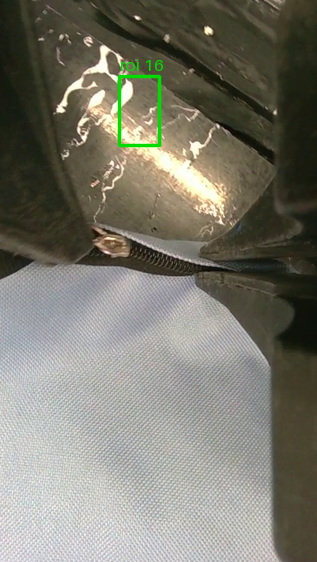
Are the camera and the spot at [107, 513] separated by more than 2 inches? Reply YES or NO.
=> YES
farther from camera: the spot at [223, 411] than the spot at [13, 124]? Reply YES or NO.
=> YES
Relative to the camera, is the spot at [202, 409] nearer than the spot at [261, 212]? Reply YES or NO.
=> NO
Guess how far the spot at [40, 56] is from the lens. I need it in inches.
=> about 3.3 inches
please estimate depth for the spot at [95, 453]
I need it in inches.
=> about 5.8 inches
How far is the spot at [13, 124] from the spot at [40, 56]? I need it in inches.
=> about 0.7 inches
